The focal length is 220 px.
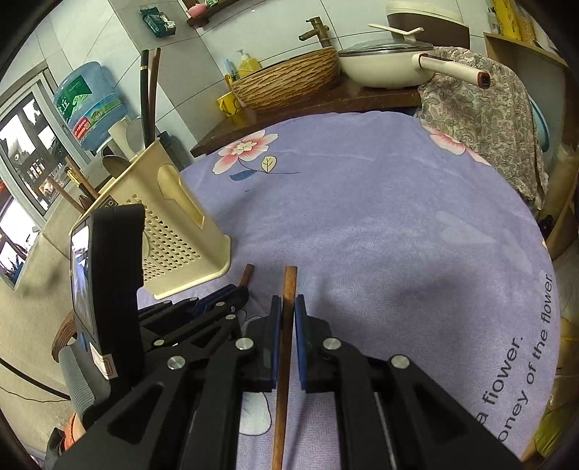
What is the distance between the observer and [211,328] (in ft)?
0.403

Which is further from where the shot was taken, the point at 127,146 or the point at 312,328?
the point at 127,146

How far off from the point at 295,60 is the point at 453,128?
1.488 ft

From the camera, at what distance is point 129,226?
7.4 cm

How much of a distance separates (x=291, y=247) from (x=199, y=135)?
0.798 meters

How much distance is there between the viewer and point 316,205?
0.245 metres

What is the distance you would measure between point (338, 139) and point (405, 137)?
11.0 centimetres

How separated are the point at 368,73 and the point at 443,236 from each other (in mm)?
489

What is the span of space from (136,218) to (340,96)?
603mm

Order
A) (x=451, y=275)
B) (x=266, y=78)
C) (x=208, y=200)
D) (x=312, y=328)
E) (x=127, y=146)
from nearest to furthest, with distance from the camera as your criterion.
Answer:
(x=312, y=328) < (x=451, y=275) < (x=208, y=200) < (x=266, y=78) < (x=127, y=146)

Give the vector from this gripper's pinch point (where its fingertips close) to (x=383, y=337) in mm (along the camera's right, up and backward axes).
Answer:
(63, -26, -3)

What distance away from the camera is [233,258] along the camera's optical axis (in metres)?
0.249

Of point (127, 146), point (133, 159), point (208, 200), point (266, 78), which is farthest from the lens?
point (127, 146)

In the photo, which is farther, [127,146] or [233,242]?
[127,146]

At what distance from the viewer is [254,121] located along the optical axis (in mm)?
615

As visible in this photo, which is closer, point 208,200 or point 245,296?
point 245,296

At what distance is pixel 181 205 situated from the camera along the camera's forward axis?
0.193 m

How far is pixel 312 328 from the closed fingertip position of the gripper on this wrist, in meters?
0.042

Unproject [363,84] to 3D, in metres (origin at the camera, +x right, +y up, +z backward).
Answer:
(0.200, 0.435, -0.463)

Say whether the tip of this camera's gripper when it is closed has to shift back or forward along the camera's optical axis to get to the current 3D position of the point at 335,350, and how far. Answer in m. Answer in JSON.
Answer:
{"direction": "back", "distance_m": 0.056}

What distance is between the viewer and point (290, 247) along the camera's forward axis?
22.3 centimetres

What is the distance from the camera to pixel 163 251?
0.201m

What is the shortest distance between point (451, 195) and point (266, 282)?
0.199m

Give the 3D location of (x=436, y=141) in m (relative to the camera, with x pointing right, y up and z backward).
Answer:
(0.192, 0.135, -0.220)

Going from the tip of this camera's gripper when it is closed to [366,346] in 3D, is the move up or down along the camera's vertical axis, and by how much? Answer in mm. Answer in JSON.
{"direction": "down", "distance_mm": 33}

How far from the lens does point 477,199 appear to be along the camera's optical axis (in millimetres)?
155

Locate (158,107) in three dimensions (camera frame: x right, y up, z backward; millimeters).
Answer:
(-520, 545, -643)
